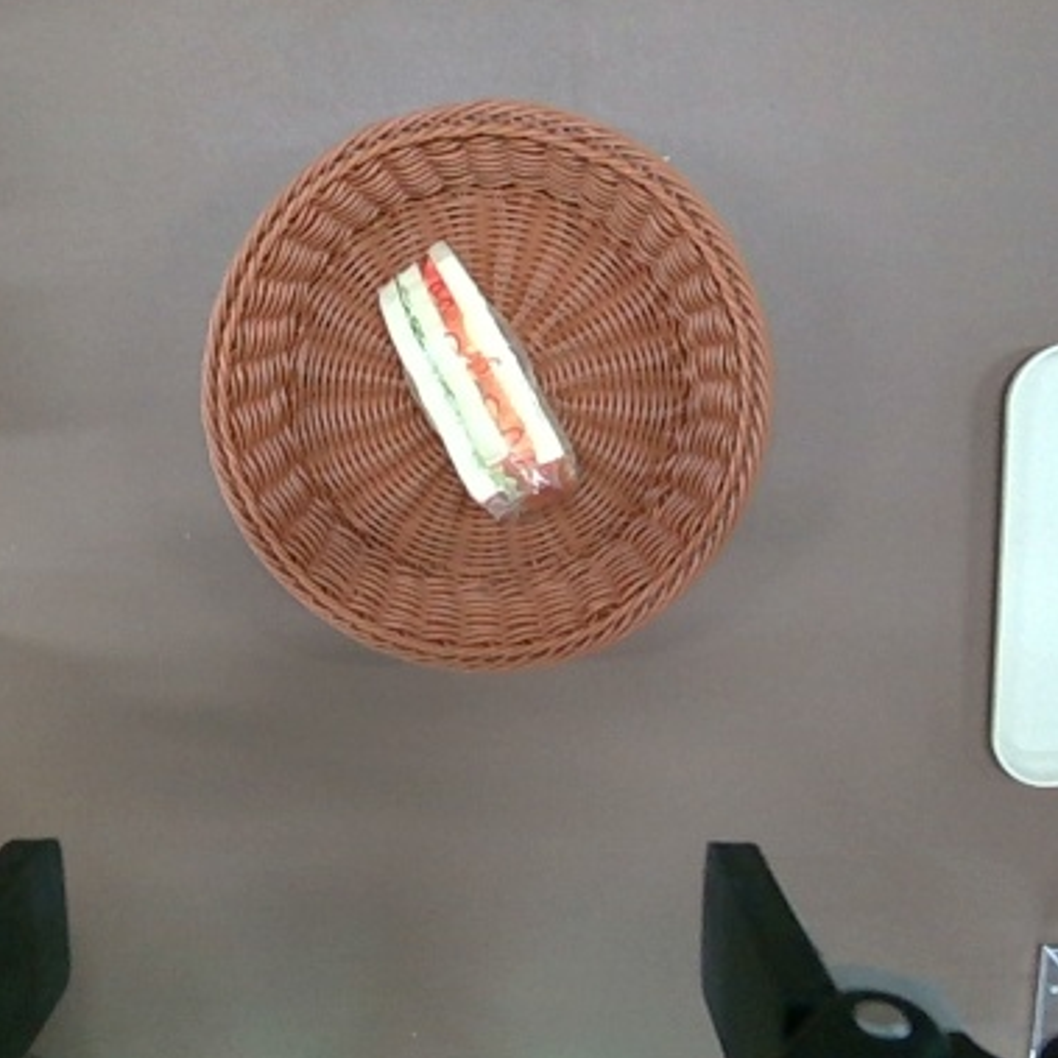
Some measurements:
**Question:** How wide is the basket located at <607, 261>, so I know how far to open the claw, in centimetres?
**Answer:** 29.2 cm

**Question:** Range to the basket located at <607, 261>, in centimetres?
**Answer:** 58.3 cm

